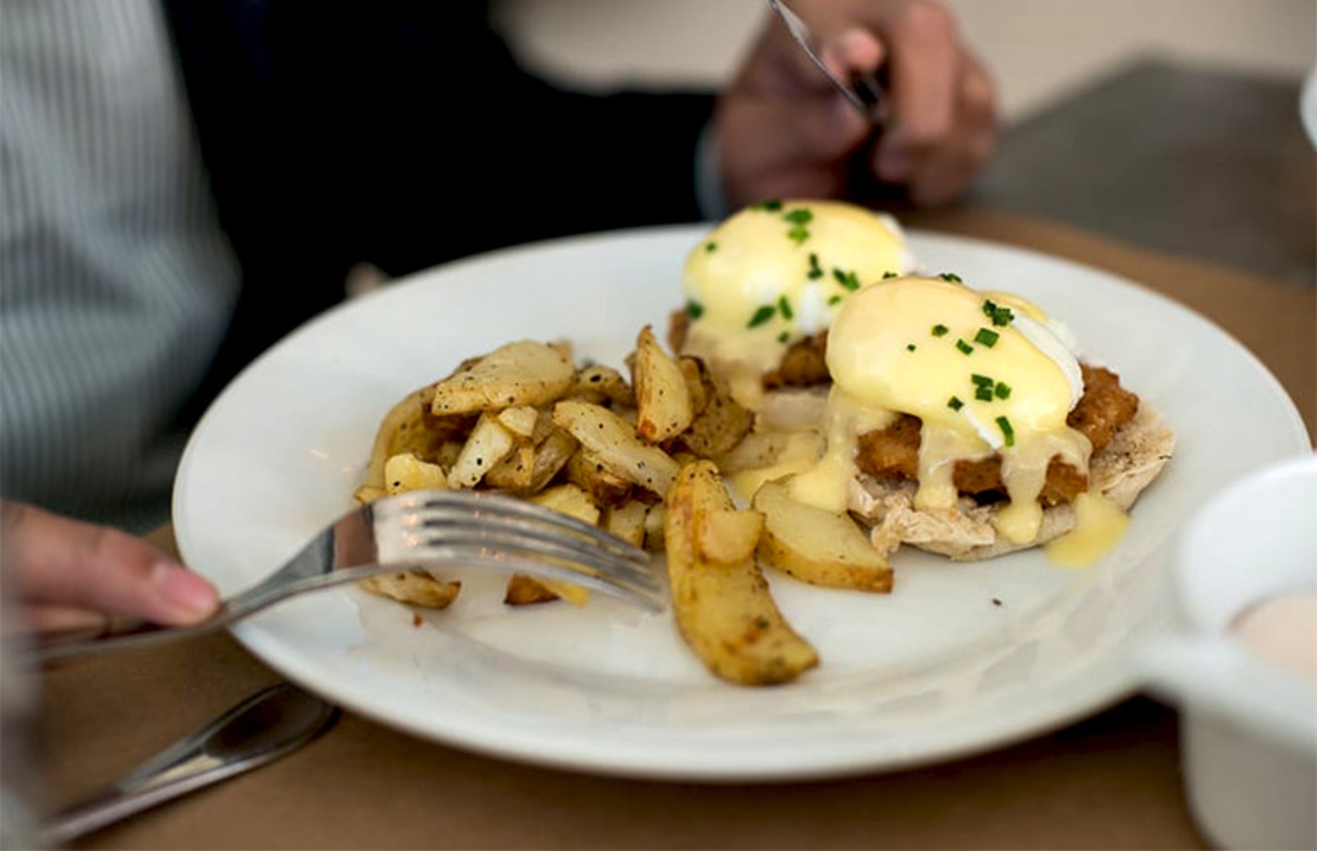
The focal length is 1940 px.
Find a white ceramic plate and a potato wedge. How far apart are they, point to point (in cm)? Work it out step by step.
White ceramic plate: at (630, 657), depth ≈ 44.4 cm
Potato wedge: at (725, 590), depth ≈ 44.3 cm
Offset across the image ≈ 2.7 cm
Depth offset = 44.4 − 44.3 = 0.1 cm
Distance = √(offset across the image² + depth offset²) = √(2.7² + 0.1²) = 2.7 cm
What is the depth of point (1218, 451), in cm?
49.0
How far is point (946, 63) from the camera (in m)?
0.671
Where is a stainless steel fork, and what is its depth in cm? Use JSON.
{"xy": [404, 551], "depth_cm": 42.2}
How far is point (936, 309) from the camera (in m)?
0.480
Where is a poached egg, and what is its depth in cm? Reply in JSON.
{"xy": [949, 390], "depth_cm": 47.1}
